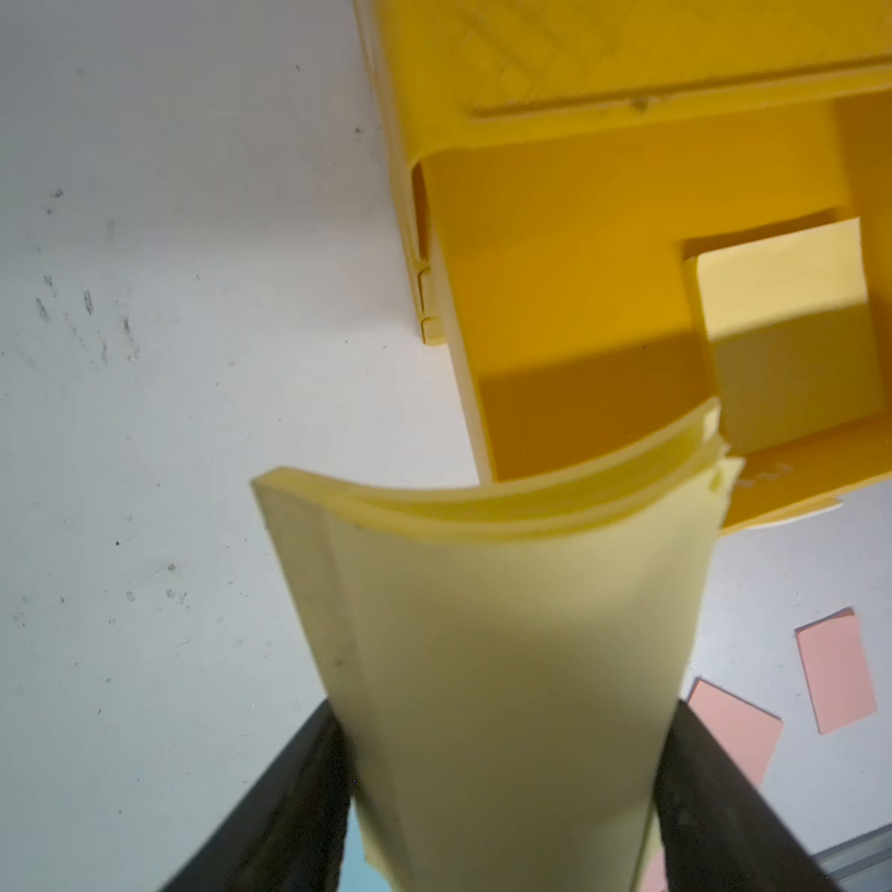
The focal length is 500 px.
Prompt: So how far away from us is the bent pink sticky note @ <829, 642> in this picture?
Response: I'd say 383 millimetres.

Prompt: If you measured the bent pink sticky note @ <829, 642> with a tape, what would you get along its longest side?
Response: I make the bent pink sticky note @ <829, 642> about 79 millimetres.

